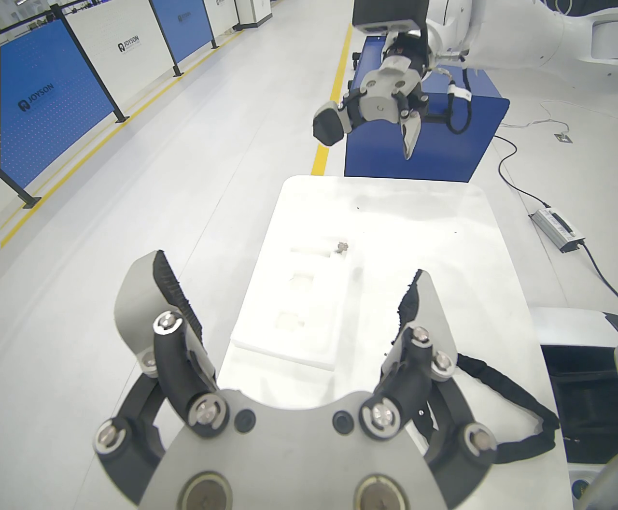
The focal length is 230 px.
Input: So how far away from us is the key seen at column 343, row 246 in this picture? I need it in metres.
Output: That's 0.541 m.
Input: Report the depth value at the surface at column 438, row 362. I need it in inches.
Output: Estimated at 3.0 in.
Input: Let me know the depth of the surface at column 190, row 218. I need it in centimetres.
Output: 158.7 cm.
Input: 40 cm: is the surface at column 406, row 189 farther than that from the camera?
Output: Yep
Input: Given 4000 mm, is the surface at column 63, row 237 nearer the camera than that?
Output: Yep
